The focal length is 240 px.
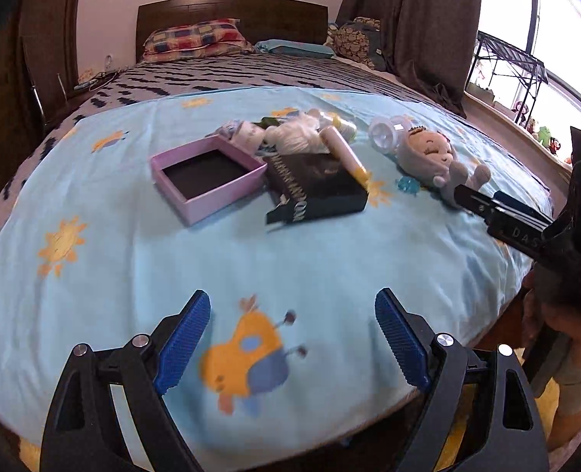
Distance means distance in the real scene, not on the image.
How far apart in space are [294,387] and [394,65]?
169.4 cm

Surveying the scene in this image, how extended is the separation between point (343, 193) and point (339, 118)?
13.6cm

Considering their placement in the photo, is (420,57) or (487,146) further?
(420,57)

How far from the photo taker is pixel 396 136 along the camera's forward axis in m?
0.249

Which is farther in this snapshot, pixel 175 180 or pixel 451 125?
pixel 451 125

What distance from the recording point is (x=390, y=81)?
101.1 cm

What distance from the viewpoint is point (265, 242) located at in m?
0.158

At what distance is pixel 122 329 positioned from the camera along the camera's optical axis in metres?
0.102

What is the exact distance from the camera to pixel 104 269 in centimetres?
12.4

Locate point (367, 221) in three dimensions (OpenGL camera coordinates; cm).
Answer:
(6.2, 1.2, -18.3)

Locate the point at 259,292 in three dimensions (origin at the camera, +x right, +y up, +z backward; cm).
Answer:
(-1.8, -3.2, -13.3)

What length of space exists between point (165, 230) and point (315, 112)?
0.196 meters

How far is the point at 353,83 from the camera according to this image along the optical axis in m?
0.649

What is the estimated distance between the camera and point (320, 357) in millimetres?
113

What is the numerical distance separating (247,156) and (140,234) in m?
0.110

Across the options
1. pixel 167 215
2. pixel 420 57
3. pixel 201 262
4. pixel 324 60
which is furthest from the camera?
pixel 324 60

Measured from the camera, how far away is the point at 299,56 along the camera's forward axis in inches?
47.50

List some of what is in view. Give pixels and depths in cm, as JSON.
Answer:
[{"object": "pink box", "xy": [207, 177], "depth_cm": 18.7}, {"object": "black box", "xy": [316, 184], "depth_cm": 17.6}, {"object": "blue sheet", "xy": [332, 258], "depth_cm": 15.4}]
